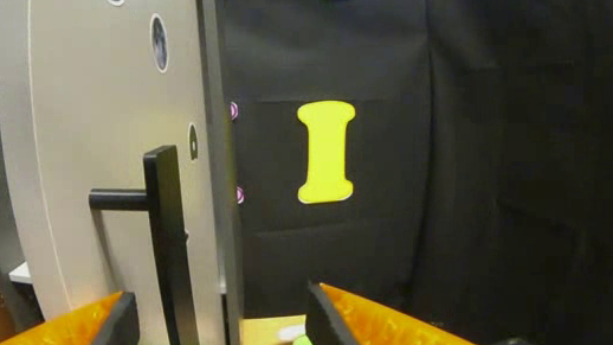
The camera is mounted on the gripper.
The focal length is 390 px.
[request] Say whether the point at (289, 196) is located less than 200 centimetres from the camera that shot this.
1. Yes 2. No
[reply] 1
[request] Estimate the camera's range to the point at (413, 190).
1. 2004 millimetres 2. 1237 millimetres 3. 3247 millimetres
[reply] 2
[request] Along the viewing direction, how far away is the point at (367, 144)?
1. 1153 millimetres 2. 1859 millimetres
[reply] 1
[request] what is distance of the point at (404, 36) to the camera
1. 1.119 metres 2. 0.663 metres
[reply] 1
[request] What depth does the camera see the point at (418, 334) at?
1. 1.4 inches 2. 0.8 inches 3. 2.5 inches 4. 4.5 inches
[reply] 4
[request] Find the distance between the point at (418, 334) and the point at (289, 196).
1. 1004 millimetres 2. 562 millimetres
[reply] 1
